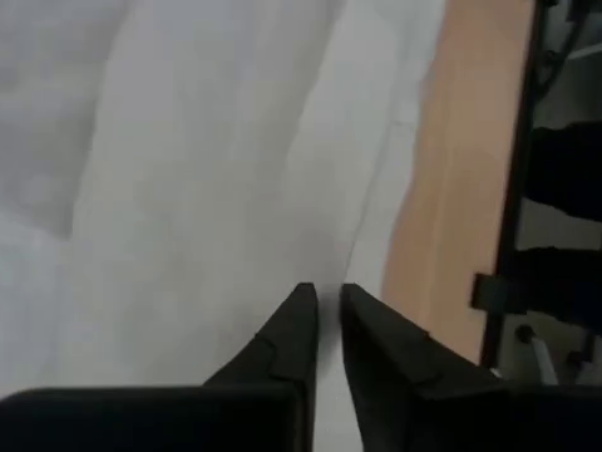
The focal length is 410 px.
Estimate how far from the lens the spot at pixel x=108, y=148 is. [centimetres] Looks like 16.4 centimetres.
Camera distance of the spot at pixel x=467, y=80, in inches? Somewhere near 10.5 inches.
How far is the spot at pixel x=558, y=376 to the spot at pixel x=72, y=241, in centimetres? It's about 191.2 centimetres.
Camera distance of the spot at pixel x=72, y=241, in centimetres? Close to 16.5 centimetres.
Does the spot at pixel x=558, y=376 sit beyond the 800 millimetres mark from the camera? Yes.
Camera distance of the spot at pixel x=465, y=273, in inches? Approximately 10.9 inches.
